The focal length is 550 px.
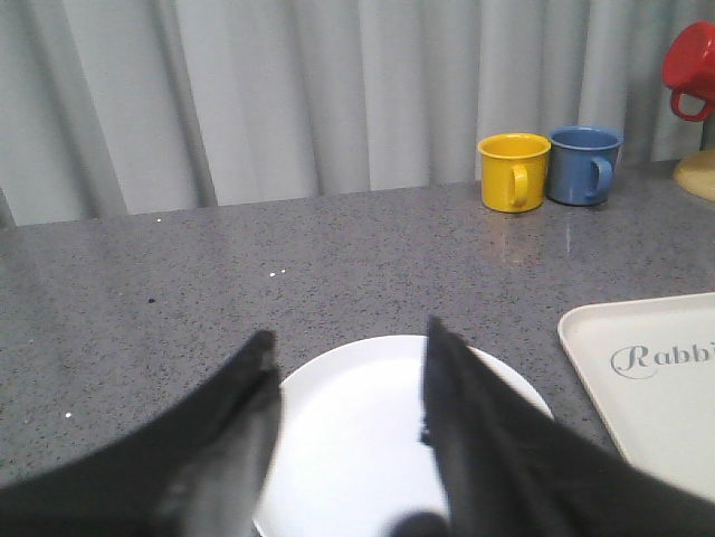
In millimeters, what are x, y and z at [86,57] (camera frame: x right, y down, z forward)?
(-300, -205, 611)

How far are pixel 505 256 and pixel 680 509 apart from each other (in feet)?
1.561

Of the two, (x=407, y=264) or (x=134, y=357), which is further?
(x=407, y=264)

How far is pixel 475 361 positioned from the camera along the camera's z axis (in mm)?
102

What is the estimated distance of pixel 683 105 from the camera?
0.584 meters

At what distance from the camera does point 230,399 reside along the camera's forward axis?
0.281ft

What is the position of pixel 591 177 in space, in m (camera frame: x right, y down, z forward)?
(0.244, -0.069, 0.577)

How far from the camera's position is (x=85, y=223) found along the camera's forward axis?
27.70 inches

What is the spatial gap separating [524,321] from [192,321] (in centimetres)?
28.2

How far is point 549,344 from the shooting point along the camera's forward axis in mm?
408

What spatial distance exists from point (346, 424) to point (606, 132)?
44.2 cm

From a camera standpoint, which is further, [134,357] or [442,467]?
[134,357]

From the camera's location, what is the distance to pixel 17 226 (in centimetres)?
72.2

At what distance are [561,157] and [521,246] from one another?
0.390ft

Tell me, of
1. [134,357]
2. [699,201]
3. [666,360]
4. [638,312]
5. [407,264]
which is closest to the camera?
[666,360]

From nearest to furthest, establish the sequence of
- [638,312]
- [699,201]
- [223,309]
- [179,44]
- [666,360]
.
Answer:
1. [666,360]
2. [638,312]
3. [223,309]
4. [699,201]
5. [179,44]

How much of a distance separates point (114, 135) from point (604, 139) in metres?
0.562

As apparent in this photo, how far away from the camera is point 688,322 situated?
0.408 meters

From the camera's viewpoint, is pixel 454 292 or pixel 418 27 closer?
pixel 454 292

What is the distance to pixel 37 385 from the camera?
1.418 ft

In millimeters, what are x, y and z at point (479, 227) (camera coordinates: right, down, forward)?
(129, -17, 583)

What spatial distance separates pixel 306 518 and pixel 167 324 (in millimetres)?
243

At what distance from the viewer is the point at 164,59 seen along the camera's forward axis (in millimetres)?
634
